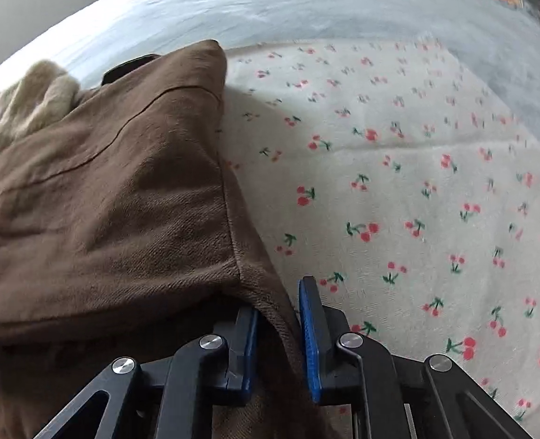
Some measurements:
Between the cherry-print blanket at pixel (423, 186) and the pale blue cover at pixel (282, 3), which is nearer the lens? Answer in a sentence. It's the cherry-print blanket.
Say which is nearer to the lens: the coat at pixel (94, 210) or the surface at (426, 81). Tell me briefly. The coat at pixel (94, 210), by the look of it.
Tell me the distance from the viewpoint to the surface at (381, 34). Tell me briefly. 295 mm, roughly.
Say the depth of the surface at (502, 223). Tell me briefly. 144 mm, roughly.
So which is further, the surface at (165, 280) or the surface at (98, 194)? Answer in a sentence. The surface at (98, 194) is the farther one.
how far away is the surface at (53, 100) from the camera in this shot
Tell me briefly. 205 mm or so.
